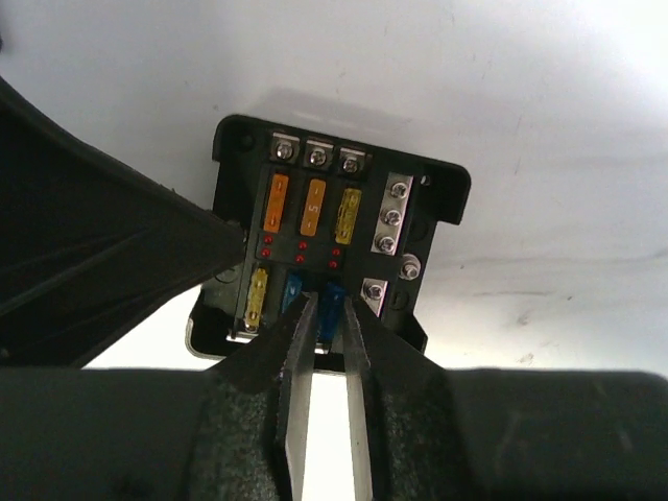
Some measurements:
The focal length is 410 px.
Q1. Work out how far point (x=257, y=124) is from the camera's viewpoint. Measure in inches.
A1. About 5.5 inches.

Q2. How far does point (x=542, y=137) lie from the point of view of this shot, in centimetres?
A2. I'd say 18.6 centimetres.

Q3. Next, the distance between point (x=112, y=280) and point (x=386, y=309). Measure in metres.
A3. That's roughly 0.099 metres.

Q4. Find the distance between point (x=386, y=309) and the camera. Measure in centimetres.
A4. It's roughly 16.4 centimetres from the lens.

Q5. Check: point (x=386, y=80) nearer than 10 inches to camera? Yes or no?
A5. yes

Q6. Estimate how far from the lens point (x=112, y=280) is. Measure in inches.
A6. Its depth is about 4.3 inches.

